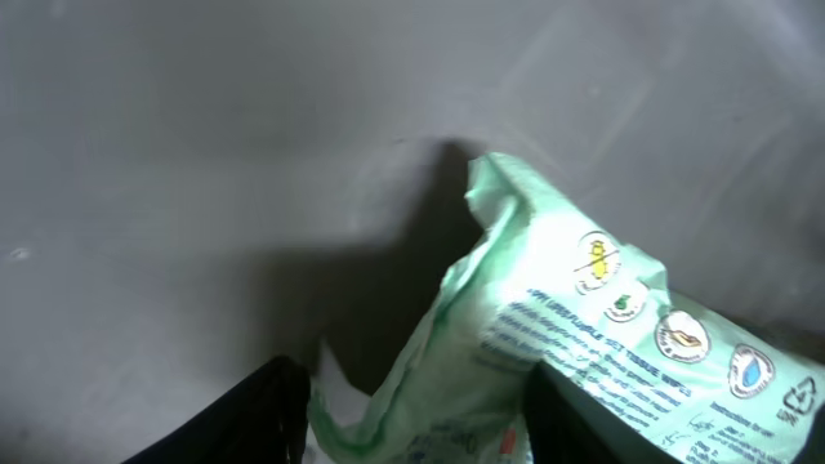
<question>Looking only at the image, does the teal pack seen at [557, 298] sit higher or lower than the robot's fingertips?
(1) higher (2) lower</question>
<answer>(1) higher</answer>
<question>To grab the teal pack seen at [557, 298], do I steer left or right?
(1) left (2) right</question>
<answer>(2) right</answer>
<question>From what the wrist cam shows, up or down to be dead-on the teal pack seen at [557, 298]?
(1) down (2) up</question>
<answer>(2) up</answer>
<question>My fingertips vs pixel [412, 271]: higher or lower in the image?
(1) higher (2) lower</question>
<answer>(2) lower</answer>
